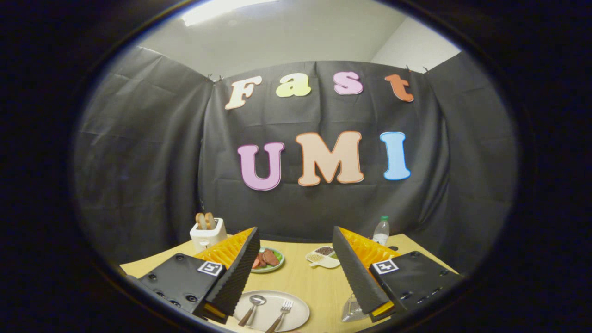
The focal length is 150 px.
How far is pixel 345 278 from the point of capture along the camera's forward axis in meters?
0.390

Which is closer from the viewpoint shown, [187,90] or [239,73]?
[187,90]

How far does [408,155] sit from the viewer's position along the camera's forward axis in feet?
2.230

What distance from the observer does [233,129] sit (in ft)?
2.956

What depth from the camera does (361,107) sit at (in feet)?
2.482

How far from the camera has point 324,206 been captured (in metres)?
0.785

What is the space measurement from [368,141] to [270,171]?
0.575 metres

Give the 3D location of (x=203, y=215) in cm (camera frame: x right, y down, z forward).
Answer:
(-42.4, 21.7, 54.9)

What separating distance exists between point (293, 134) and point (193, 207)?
0.898 metres

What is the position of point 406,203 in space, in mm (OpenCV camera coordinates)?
(585, 192, 660)

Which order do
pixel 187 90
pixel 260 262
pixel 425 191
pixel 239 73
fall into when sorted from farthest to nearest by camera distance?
pixel 239 73 → pixel 187 90 → pixel 425 191 → pixel 260 262

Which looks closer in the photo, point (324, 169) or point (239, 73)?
point (324, 169)

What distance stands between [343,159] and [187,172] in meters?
1.008

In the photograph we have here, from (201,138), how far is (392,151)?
127.2cm

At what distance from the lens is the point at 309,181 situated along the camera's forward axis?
0.800 metres

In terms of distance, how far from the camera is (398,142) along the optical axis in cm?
69.6

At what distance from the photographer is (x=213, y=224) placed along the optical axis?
1.831 ft

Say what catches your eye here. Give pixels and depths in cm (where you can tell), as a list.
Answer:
- spoon (255, 301)
- plastic bottle (381, 231): 47.1 cm
- white plate (296, 309)
- wire cutlery holder (352, 311)
- white toaster (208, 233): 46.1 cm
